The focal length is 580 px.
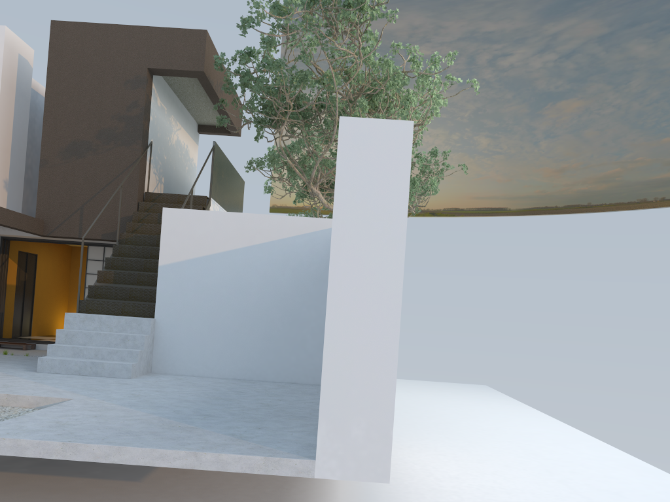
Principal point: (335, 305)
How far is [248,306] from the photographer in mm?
7792

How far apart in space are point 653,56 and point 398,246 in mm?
17780

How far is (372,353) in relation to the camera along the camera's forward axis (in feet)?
12.3

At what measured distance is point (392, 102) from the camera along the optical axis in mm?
9717

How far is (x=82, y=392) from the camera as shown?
5.78m

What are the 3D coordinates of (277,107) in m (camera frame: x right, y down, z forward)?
(-0.95, -3.27, 9.53)

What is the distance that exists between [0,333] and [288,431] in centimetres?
859

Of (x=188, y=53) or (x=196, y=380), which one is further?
(x=188, y=53)

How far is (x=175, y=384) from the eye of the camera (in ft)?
22.5

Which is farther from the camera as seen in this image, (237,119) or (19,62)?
(237,119)

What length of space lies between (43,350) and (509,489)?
27.7 feet

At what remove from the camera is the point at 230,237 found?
307 inches

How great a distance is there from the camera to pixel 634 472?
23.6 feet

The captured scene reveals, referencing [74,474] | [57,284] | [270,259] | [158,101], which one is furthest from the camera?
[57,284]

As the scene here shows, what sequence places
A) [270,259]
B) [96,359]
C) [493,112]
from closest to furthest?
[96,359] → [270,259] → [493,112]

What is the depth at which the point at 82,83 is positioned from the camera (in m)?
10.0

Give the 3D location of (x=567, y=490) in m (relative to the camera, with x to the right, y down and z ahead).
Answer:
(2.49, 1.98, 6.18)

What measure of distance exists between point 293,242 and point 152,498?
3.90 m

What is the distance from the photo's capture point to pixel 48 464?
229 inches

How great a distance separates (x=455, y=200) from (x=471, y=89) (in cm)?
398

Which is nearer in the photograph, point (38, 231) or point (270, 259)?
point (270, 259)

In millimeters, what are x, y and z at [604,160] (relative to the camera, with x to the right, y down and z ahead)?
(8442, -4542, 18067)

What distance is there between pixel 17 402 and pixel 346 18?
591 centimetres
